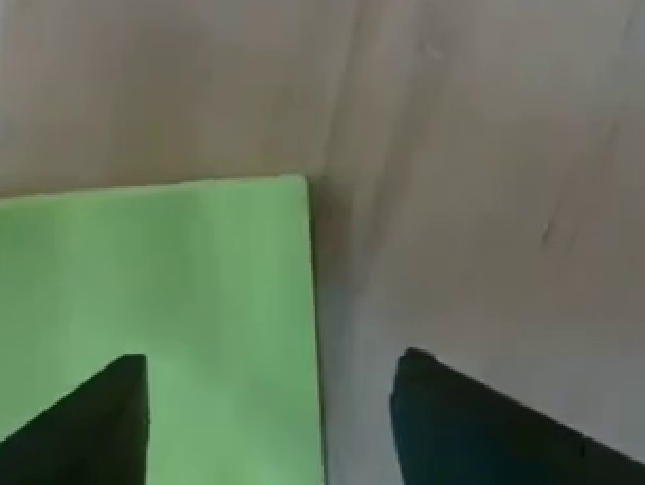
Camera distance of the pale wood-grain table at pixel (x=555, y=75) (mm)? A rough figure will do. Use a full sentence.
The z-distance from the camera to the pale wood-grain table at pixel (x=555, y=75) is 107mm.

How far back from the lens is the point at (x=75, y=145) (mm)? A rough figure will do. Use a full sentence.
Seen from the camera, the point at (x=75, y=145) lies at a depth of 113mm.

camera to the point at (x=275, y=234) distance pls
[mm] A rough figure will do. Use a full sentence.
Along the camera's viewing axis, the point at (x=275, y=234) is 112mm out.

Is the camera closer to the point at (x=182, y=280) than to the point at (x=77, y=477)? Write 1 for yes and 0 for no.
0

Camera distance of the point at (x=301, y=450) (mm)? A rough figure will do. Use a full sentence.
The point at (x=301, y=450) is at a depth of 126mm.

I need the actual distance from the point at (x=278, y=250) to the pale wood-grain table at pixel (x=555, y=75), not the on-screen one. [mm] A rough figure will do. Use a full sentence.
The vector from the point at (x=278, y=250) to the pale wood-grain table at pixel (x=555, y=75) has a length of 49mm.

